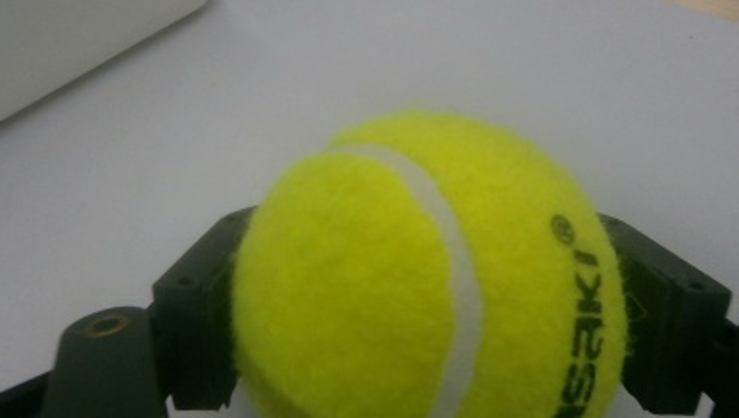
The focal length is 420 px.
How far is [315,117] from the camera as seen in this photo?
0.505 feet

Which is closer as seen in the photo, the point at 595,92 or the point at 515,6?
the point at 595,92

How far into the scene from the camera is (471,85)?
16.0cm

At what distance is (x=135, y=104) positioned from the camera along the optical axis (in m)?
0.161

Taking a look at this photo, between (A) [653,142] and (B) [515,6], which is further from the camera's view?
(B) [515,6]

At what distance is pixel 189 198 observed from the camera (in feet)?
0.445

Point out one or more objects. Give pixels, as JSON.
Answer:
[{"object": "tennis ball", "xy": [423, 280]}]

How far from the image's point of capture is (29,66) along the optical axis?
14.8 cm

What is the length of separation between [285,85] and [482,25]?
0.091 metres

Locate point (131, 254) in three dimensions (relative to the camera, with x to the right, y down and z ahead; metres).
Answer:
(-0.071, 0.013, 0.125)

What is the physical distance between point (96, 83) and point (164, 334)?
147 millimetres

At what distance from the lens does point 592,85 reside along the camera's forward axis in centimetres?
15.8

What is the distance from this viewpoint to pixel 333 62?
171mm

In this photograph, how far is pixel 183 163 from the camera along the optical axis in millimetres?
144

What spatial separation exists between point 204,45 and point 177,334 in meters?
0.152

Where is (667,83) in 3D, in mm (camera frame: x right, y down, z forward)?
(115, -49, 157)

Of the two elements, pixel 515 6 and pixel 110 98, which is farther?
pixel 515 6

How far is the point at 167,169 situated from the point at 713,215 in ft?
0.575
